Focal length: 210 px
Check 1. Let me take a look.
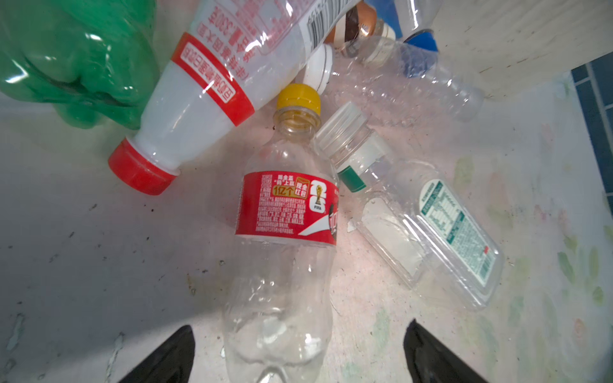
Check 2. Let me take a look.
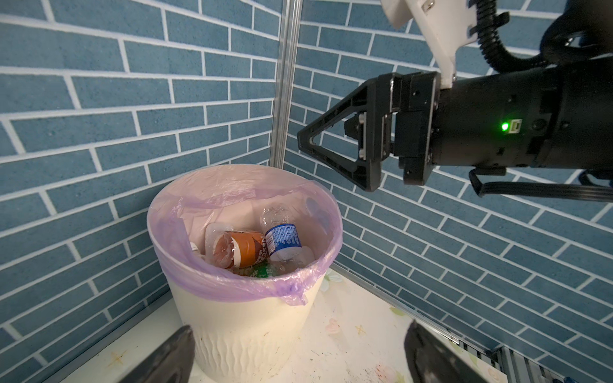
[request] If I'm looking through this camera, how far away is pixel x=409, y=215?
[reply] approx. 53.8 cm
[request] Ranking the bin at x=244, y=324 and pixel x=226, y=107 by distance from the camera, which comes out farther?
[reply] pixel x=226, y=107
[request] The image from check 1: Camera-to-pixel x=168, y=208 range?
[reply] approx. 14.1 cm
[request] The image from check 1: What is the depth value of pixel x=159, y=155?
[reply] approx. 11.3 cm
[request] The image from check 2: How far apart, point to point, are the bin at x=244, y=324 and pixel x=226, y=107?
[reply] approx. 40.1 cm
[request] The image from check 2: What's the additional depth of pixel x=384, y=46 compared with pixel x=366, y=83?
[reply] approx. 30.9 cm
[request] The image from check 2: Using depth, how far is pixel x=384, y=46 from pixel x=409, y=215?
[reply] approx. 35.5 cm
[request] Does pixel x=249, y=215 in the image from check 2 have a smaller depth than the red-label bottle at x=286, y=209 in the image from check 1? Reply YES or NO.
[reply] NO
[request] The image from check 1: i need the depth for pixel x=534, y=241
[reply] approx. 28.6 cm
